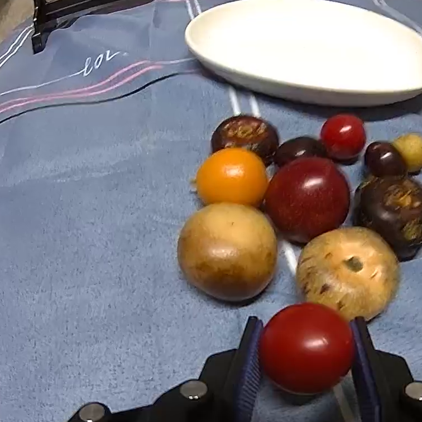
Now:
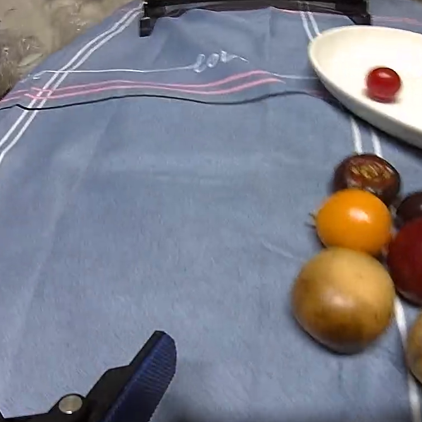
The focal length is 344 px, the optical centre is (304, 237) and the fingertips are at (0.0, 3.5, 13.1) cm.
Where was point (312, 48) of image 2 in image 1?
[188, 29]
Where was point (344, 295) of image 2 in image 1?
[219, 243]
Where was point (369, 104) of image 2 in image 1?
[244, 70]
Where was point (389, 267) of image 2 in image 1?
[269, 213]
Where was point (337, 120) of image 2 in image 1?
[216, 92]
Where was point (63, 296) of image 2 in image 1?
out of view
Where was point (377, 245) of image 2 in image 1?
[254, 195]
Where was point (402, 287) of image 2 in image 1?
[286, 230]
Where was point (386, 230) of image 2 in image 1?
[261, 179]
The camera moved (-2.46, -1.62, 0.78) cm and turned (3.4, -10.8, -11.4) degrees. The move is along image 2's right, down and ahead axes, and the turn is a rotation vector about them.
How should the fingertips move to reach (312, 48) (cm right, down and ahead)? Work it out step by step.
Same point in image 1: (188, 29)
Lens distortion: too large to triangulate
Depth by eye ≈ 28.1 cm
Right of the camera ≈ 0.8 cm
Down from the camera ≈ -17.4 cm
From the fingertips = (right, down, depth) - fingertips = (0.8, -17.4, 28.1) - (0.0, 3.5, 13.1) = (0.8, -20.9, 15.0) cm
Would the fingertips close on that exact spot? no
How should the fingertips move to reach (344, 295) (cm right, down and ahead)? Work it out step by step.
Same point in image 1: (219, 243)
Lens distortion: small
Corrected for the turn = (219, 243) rotated by (-3.4, 10.8, 11.4) degrees = (283, 253)
Shift in x = 283 - 344 = -61 px
Pixels from centre = 283 - 304 = -21 px
Depth = (focal length × move right - pixels from centre × move ahead) / shift = (344 × (-2.46) - (-21) × 0.78) / (-61) = (-846.24 - (-16.38)) / (-61) = -829.86 / (-61) = 13.6 cm
Right of the camera = (x - centre x) × depth / focal length = (344 - 304) × 13.6 / 344 = 1.6 cm
Down from the camera = (y - centre y) × depth / focal length = (295 - 237) × 13.6 / 344 = 2.3 cm
From the fingertips = (right, down, depth) - fingertips = (1.6, 2.3, 13.6) - (0.0, 3.5, 13.1) = (1.6, -1.2, 0.5) cm
Would the fingertips close on that exact spot? maybe
